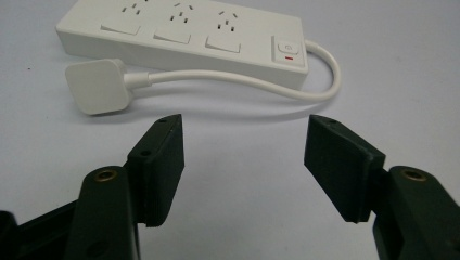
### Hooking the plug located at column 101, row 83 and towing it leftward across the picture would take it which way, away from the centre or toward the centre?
Away from the centre.

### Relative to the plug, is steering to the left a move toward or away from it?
Toward.

